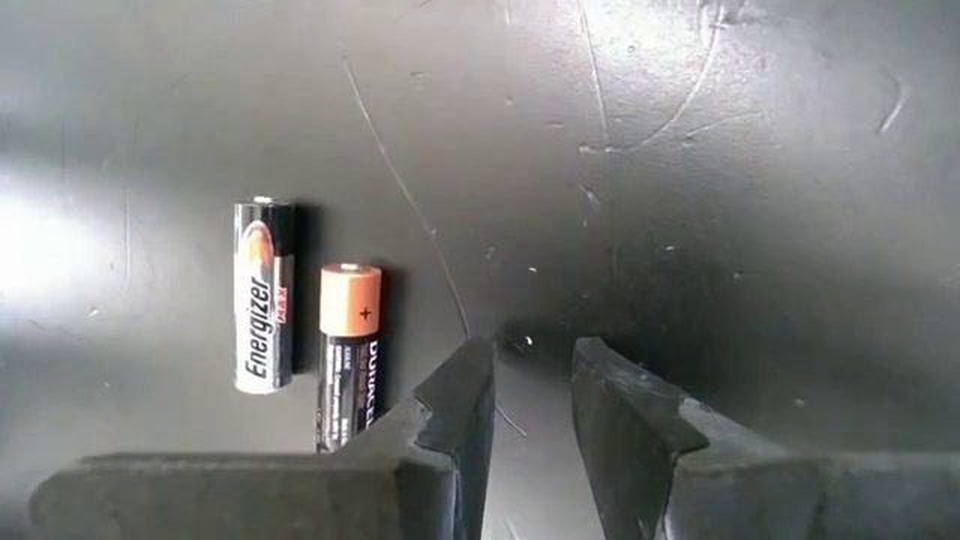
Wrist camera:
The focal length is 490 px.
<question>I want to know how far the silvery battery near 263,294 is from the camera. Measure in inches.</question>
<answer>Roughly 4.8 in.</answer>
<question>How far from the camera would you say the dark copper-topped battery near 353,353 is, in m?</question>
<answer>Its depth is about 0.117 m.</answer>
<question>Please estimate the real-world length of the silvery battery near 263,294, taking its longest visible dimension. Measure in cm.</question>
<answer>Roughly 5.1 cm at its longest.</answer>
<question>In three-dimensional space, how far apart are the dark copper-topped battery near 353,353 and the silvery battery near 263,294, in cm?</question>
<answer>Around 2.8 cm.</answer>
